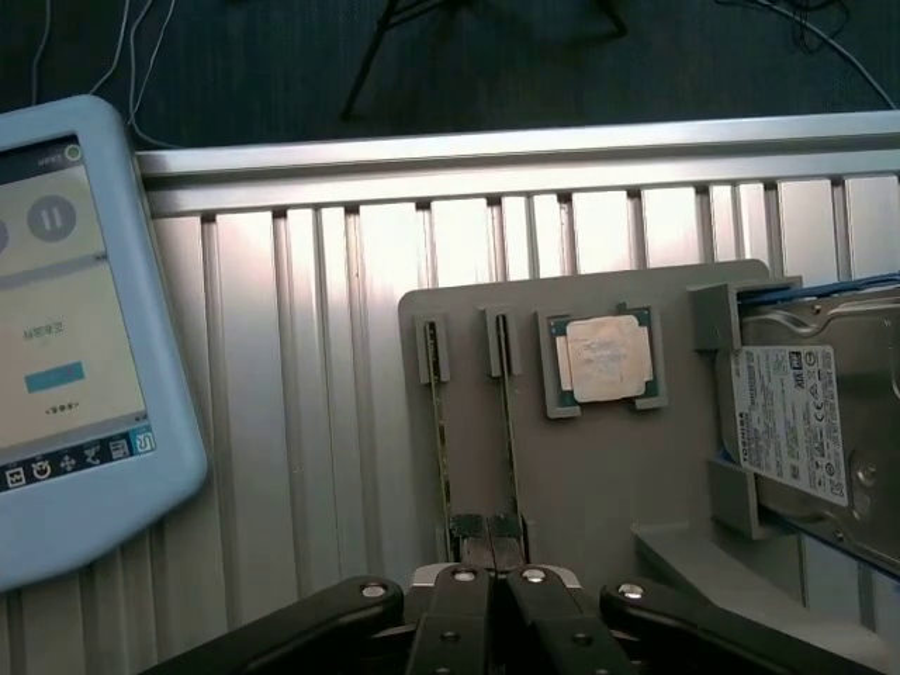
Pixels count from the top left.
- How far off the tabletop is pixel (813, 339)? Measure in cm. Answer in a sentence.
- Its height is 9.5 centimeters.
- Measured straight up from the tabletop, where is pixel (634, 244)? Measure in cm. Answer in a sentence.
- It's 0.0 centimeters up.
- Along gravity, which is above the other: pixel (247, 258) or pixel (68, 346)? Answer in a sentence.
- Pixel (68, 346) is higher.
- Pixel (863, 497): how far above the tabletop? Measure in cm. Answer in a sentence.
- Its height is 11.2 centimeters.
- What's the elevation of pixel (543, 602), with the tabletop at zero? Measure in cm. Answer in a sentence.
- Its height is 21.6 centimeters.
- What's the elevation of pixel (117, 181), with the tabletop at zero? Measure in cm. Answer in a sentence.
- Its height is 3.3 centimeters.
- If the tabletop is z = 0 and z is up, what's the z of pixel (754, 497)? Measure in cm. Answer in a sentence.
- It's 4.5 centimeters up.
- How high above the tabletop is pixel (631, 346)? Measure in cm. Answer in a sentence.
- It's 2.2 centimeters up.
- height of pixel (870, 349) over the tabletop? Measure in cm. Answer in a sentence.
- Its height is 12.3 centimeters.
